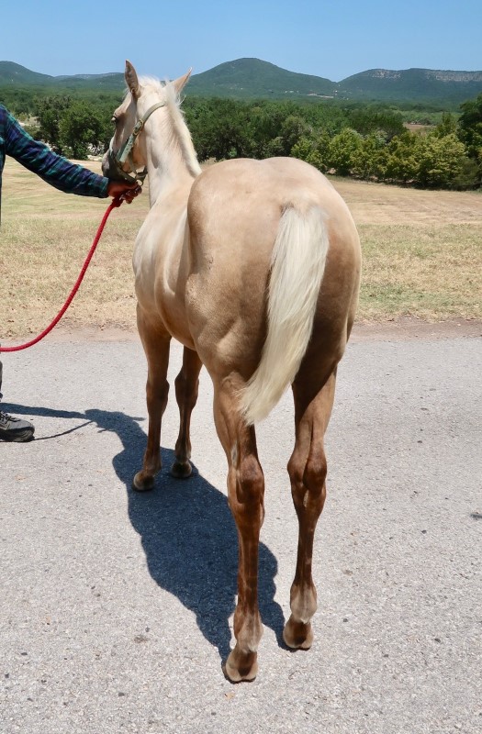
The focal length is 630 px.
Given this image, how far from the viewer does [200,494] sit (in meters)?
3.83

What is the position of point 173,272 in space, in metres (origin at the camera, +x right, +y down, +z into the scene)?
(-0.31, -0.43, 2.90)

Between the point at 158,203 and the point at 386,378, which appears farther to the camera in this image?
the point at 386,378

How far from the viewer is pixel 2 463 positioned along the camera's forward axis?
412cm

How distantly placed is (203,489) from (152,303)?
1254mm

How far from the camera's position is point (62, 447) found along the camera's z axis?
14.2 ft

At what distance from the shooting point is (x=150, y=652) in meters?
2.57

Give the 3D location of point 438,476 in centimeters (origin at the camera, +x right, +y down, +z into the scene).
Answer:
(126, 70, 402)

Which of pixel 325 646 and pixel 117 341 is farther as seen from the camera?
pixel 117 341

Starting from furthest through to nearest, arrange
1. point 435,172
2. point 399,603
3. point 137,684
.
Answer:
point 435,172, point 399,603, point 137,684

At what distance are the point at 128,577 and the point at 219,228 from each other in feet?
5.72

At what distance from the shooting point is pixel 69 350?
6.11 m

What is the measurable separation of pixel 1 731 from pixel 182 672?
2.20 ft

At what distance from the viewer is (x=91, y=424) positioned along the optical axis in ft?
15.4

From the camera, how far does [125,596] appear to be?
2908 mm

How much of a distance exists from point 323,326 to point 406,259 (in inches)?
336

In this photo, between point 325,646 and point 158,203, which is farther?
point 158,203

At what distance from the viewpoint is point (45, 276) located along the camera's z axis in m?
8.80

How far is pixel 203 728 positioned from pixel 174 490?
177 centimetres

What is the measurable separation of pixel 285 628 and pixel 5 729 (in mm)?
1115

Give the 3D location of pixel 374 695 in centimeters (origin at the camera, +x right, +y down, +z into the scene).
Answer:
(50, 124, 238)

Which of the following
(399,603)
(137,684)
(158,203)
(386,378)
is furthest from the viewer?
(386,378)

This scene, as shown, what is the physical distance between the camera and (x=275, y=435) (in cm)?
457
